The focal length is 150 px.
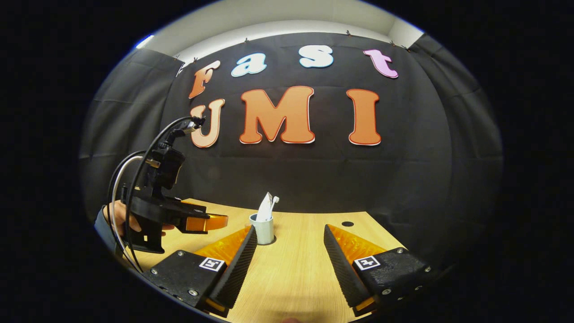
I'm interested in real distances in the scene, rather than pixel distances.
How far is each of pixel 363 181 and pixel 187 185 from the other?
1028mm

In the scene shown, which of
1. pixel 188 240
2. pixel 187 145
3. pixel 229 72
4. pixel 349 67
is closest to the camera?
pixel 188 240

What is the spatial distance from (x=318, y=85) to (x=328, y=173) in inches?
18.18

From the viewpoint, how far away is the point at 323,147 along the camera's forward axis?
587 mm

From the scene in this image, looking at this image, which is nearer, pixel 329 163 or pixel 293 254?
pixel 293 254

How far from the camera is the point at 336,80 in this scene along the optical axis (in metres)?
0.529

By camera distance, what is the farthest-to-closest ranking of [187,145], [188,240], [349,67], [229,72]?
[187,145] > [229,72] > [349,67] > [188,240]

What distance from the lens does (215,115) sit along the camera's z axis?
0.678 metres

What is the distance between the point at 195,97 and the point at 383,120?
43.06 inches

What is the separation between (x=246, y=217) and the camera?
1.950 ft

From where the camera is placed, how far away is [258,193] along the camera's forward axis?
0.687m

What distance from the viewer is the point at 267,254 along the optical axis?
0.335 meters

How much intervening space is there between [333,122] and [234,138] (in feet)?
1.568

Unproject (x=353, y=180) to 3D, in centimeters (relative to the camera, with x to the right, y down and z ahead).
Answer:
(28.3, 7.1, 58.5)

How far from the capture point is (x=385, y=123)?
505mm

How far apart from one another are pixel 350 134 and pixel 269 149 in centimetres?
36.0

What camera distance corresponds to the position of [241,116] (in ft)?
2.116

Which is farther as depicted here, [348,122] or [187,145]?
[187,145]

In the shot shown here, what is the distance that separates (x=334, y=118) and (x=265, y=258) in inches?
24.47

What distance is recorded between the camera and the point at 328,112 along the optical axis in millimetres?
557

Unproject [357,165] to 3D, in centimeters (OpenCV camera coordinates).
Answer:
(29.3, -0.3, 56.8)

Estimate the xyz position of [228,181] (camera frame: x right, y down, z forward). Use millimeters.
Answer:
(-318, 94, 713)

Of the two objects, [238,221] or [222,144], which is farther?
[222,144]
